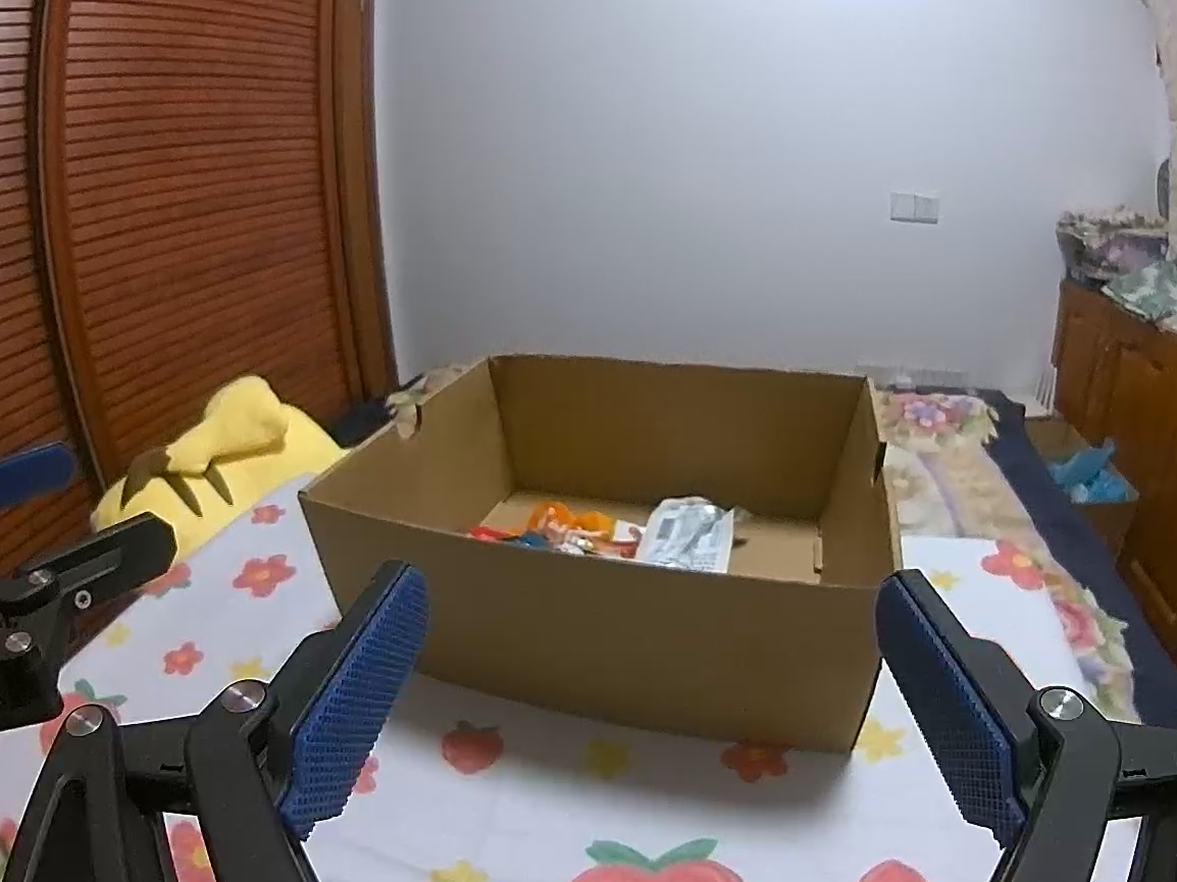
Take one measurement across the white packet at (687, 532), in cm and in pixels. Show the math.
Actual span ≈ 6.4 cm
Edge pixels: (644, 526), (733, 539)
Span in pixels = √((733 − 644)² + (539 − 526)²) = 90 px
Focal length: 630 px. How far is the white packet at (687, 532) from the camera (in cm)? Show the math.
Distance from the camera = focal length × actual span / span in pixels = 630 × 6.4 / 90 = 44.8 cm
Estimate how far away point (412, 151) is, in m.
2.130
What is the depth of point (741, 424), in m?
0.471
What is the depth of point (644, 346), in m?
2.257
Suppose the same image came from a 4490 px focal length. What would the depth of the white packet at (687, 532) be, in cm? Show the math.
Distance from the camera = focal length × actual span / span in pixels = 4490 × 6.4 / 90 = 319.3 cm
